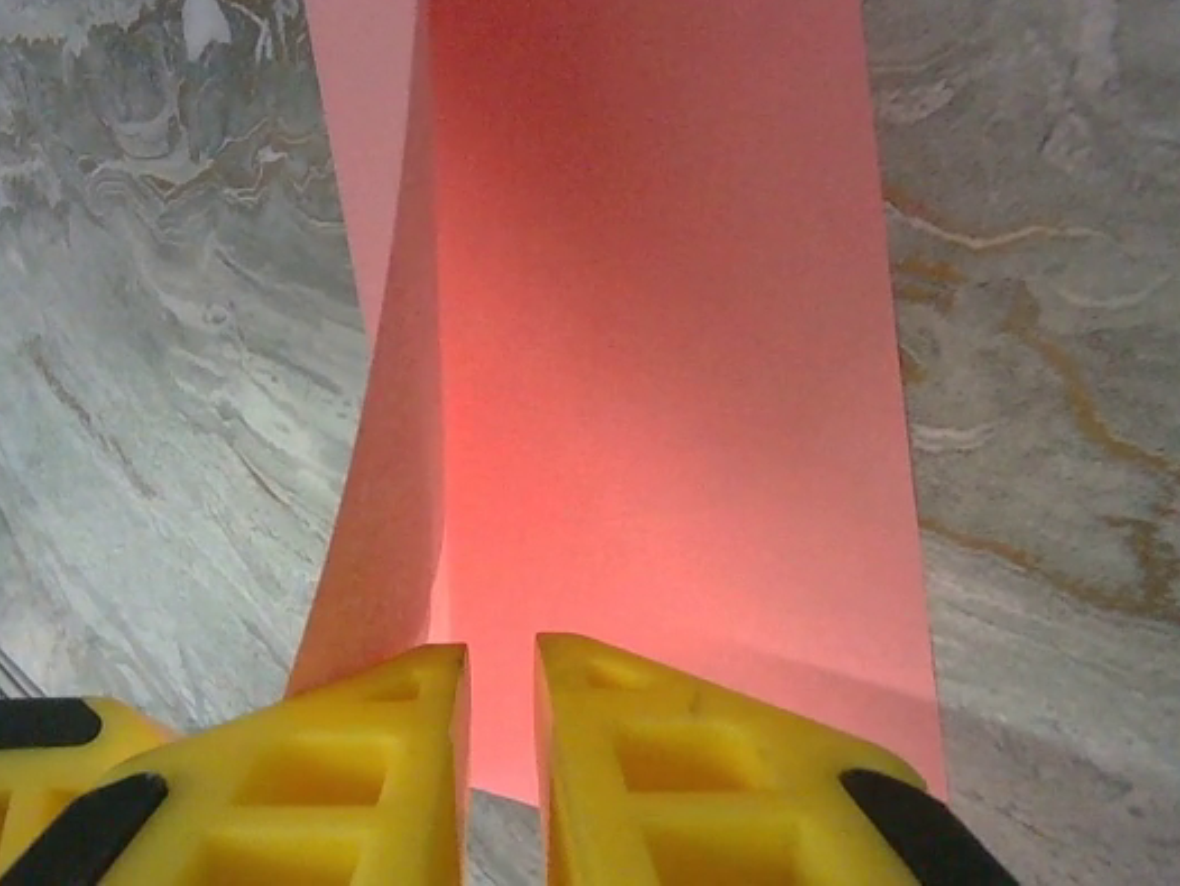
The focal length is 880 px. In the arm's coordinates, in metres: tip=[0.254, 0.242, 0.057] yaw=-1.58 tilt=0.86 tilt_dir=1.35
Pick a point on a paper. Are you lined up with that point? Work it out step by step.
Paper: at (633, 443)
Spot straight below the gripper: (732, 546)
Gap right in the picture: about -0.017 m
Gap up in the picture: about 0.011 m
Picture right, in the arm's axes = (cos(yaw), sin(yaw)) = (cos(-1.58), sin(-1.58)) = (-0.009, -1.000)
Picture up, in the arm's axes = (-sin(yaw), cos(yaw)) = (1.000, -0.009)
Move = gap right * picture right + gap up * picture up = -0.017 * (-0.009, -1.000) + 0.011 * (1.000, -0.009) = (0.011, 0.017) m
New position = tip + move = (0.254, 0.242) + (0.011, 0.017) = (0.265, 0.259) m
Distance to move = sqrt(0.011^2 + 0.017^2) = 0.02025 m
Lined up (within 0.02 m)? 0.02025 >= 0.02, so no
